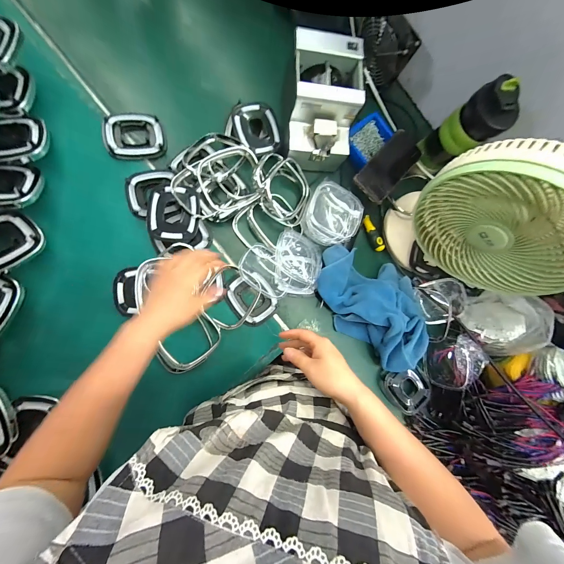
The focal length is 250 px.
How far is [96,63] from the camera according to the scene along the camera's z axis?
58.8cm

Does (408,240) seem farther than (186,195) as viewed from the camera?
Yes

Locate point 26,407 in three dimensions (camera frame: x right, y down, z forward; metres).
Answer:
(-0.441, 0.217, 0.439)

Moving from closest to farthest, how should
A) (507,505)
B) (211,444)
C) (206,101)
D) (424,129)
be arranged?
(211,444) < (507,505) < (424,129) < (206,101)

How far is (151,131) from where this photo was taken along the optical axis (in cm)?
52.0

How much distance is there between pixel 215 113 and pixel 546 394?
3.631 ft

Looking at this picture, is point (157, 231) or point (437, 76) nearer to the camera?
point (157, 231)

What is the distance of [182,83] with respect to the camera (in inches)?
29.36

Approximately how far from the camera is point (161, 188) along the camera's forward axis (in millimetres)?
486

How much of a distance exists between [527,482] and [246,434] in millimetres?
681

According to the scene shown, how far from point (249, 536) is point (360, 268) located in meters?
0.535

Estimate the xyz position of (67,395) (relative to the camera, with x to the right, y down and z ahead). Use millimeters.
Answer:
(-255, 136, 303)

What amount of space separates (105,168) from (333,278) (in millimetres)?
555

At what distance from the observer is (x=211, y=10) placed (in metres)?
0.703

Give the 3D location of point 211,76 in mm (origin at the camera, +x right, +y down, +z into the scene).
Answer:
(-218, -631, 778)

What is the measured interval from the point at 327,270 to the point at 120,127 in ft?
1.634

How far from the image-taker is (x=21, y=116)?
0.445 metres

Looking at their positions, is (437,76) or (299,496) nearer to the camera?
(299,496)

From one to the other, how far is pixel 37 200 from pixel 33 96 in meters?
0.186

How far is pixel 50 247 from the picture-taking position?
0.483m

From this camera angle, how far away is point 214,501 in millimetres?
195

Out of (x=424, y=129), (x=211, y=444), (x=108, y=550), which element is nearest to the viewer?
(x=108, y=550)

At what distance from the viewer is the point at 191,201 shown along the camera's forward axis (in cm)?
48.9
